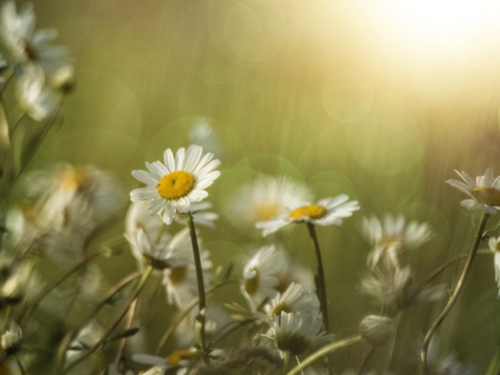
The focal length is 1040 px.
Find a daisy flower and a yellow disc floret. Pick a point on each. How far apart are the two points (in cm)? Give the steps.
Daisy flower: pixel (312, 213), depth ≈ 46.8 cm
Yellow disc floret: pixel (308, 212), depth ≈ 46.9 cm
Difference in the image plane ≈ 0.2 cm
Depth difference = 46.9 - 46.8 = 0.1 cm
Straight-line distance = √(difference in the image plane² + depth difference²) = √(0.2² + 0.1²) = 0.2 cm
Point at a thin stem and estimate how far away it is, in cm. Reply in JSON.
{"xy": [200, 292], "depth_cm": 42.7}
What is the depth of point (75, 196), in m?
0.606
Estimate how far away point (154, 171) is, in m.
0.460
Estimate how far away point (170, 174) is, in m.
0.458
